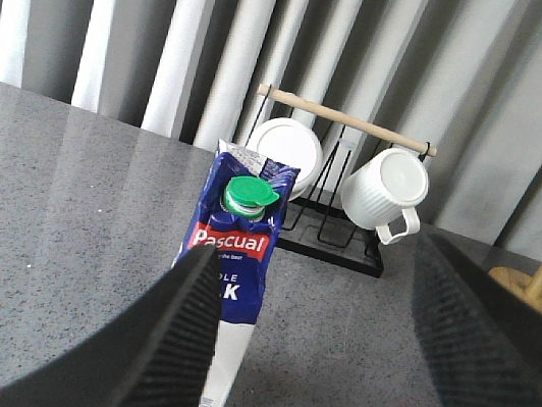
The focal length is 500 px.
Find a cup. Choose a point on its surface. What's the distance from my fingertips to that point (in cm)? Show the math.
Where the fingertips would meet: pixel (324, 291), depth ≈ 11.6 cm
Cup: pixel (383, 192), depth ≈ 58.5 cm
Ahead = object depth - fingertip depth = 58.5 - 11.6 = 46.9 cm
Right of the fingertips ≈ 6.8 cm
Down from the fingertips ≈ 1.8 cm
Total distance = √(ahead² + right² + down²) = √(46.9² + 6.8² + 1.8²) = 47.4 cm
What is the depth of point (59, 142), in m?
0.66
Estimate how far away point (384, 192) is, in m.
0.58
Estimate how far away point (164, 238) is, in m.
0.57
